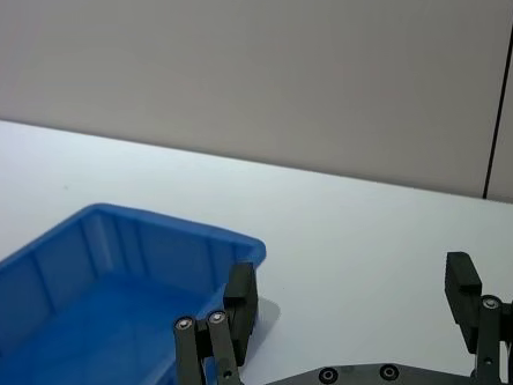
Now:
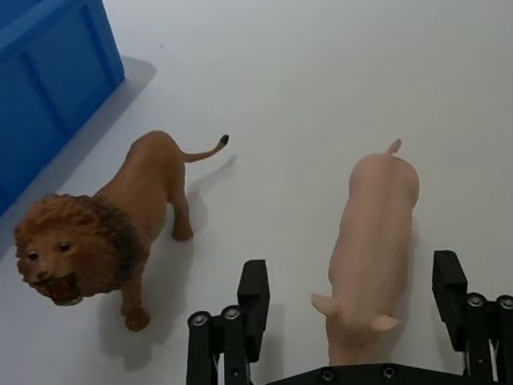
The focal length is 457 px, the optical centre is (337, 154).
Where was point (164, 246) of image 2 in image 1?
out of view
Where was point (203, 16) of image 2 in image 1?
[315, 261]
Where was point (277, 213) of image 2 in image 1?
out of view
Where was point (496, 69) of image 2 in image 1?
out of view
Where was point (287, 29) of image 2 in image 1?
[380, 276]
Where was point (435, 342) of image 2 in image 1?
out of view
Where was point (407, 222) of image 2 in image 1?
out of view
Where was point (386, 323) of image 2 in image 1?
out of view
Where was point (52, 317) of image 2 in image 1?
out of view
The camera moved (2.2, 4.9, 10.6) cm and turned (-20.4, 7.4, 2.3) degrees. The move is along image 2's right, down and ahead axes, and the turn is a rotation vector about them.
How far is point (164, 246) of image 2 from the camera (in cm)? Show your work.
Match in image 1: out of view, so can't triangulate
Depth by eye ≈ 20.8 cm
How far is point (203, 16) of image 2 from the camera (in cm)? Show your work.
Match in image 1: (315, 261)
Lens distortion: small
Without the rotation = (315, 261) rotated by (20.4, -7.4, -2.3) degrees = (257, 98)
Parallax in y = 98 - 16 = 82 px
Pixels from centre = 98 - 154 = -56 px
Depth = (focal length · move down - pixels from centre · move ahead) / parallax = (457 · 4.9 - (-56) · 10.6) / 82 = (2239.3 - (-593.6)) / 82 = 2832.9 / 82 = 34.5 cm
